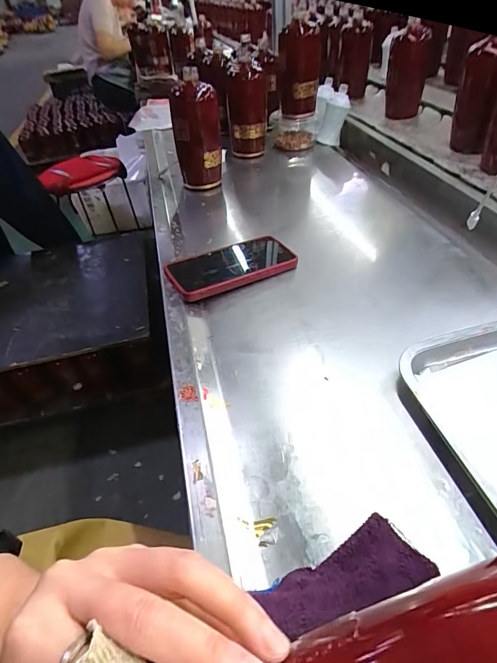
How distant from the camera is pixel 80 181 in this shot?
1448 mm

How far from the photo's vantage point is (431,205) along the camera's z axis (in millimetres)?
686

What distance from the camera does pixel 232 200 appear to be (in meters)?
1.010

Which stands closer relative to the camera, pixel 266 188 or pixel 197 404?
pixel 197 404

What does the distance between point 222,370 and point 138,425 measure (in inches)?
36.27

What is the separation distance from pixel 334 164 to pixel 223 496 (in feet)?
2.818

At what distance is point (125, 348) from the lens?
40.76 inches

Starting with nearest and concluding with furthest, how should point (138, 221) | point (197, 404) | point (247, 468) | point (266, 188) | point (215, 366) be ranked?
1. point (247, 468)
2. point (197, 404)
3. point (215, 366)
4. point (266, 188)
5. point (138, 221)

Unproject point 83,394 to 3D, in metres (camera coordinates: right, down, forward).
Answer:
(-0.475, 0.182, 1.118)

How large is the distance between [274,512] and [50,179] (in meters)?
1.632

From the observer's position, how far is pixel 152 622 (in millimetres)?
144

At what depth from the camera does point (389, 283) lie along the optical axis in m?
0.496

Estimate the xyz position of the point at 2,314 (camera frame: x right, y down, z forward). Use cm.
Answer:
(-72.4, -5.0, 114.1)

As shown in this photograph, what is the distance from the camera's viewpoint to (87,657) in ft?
0.442

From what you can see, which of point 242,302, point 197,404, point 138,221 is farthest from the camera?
point 138,221

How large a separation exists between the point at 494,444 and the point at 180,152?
90.7cm

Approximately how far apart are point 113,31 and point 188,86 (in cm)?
157.5

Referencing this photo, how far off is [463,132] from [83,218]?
1634mm

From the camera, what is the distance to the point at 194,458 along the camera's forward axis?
0.317 metres

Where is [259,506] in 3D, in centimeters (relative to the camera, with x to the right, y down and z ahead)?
(0.8, 13.1, 28.9)

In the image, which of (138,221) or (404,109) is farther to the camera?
(138,221)

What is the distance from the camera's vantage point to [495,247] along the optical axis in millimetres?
568

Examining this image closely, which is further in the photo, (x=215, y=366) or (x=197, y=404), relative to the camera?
(x=215, y=366)
